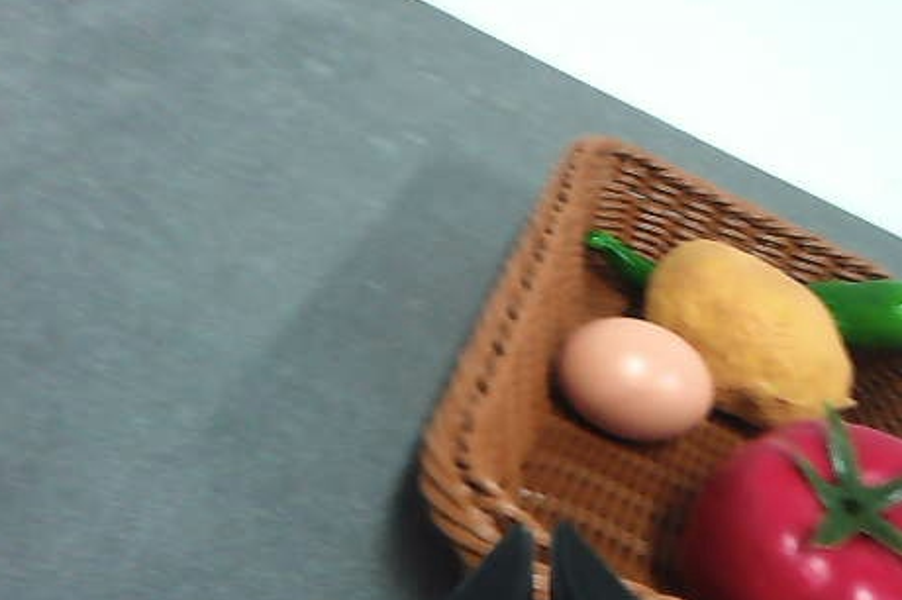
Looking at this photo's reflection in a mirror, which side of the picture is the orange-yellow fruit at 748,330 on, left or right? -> left
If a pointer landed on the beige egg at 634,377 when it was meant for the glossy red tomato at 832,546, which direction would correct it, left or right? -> right
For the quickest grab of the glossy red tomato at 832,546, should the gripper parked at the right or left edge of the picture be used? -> right
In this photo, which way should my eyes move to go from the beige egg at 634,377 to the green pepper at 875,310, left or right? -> right
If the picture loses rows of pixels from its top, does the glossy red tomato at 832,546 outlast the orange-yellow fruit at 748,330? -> yes
